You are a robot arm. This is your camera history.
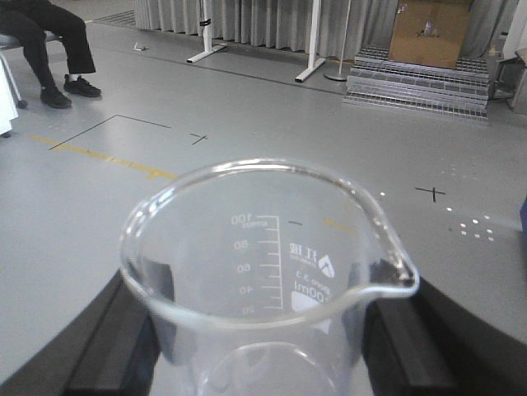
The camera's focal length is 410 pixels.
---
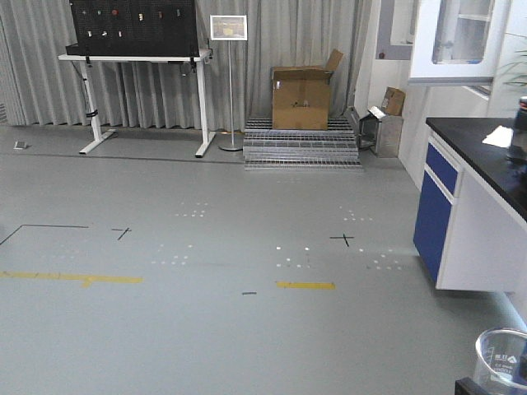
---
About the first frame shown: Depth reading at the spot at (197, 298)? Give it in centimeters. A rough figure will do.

about 12 cm

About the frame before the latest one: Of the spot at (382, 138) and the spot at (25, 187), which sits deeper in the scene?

the spot at (382, 138)

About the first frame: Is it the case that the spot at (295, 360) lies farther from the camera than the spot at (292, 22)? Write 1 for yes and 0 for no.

0

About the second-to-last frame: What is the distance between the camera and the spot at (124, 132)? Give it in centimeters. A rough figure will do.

about 245 cm

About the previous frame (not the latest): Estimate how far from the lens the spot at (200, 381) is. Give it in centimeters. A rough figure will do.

about 10 cm

